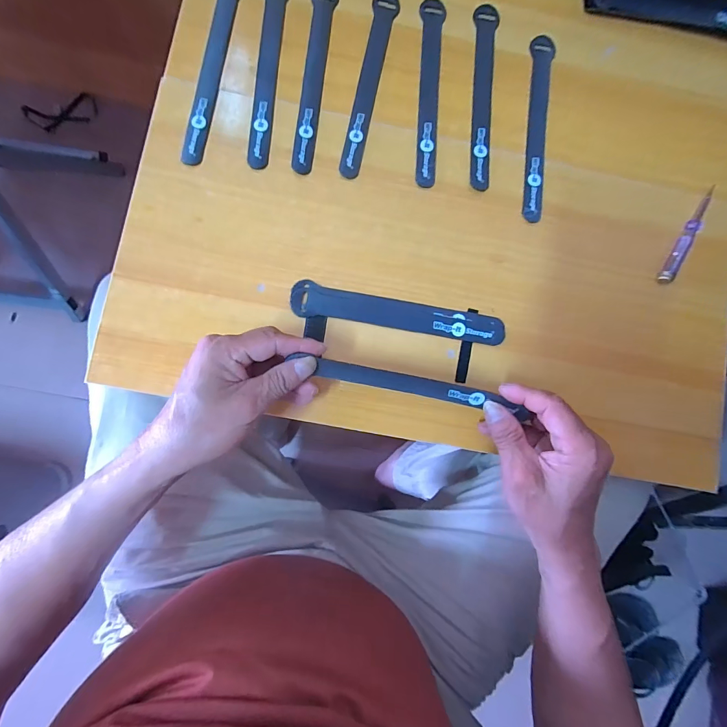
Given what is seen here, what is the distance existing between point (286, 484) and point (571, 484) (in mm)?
321

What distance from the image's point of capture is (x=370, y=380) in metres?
0.305

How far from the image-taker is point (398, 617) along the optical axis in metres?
0.345

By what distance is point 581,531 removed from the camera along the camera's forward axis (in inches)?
10.42

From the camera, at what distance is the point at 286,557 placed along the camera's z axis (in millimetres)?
368

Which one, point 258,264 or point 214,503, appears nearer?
point 258,264

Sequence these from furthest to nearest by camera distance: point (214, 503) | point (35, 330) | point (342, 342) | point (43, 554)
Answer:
1. point (35, 330)
2. point (214, 503)
3. point (342, 342)
4. point (43, 554)

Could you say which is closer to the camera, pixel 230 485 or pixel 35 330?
pixel 230 485

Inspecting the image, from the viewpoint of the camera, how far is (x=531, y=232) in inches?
14.17

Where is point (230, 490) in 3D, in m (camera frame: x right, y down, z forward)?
(-0.143, 0.137, 0.389)

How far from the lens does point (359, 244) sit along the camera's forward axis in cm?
35.0

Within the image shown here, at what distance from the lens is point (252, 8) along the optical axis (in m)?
0.357

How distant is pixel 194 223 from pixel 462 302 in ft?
0.873

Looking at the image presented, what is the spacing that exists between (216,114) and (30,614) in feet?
1.391

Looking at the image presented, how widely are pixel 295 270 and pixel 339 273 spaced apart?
0.041 meters

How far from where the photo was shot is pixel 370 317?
345 millimetres

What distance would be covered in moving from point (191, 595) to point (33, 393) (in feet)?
3.145

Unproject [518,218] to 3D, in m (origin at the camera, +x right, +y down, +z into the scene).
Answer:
(0.154, -0.144, 0.359)

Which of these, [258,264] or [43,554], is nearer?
[43,554]

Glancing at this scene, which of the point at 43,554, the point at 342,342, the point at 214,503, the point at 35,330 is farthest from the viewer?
the point at 35,330

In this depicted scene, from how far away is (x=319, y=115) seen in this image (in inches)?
13.84

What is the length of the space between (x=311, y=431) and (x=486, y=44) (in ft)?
2.889

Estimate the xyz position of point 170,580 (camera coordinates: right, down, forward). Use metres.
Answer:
(-0.191, 0.215, 0.359)
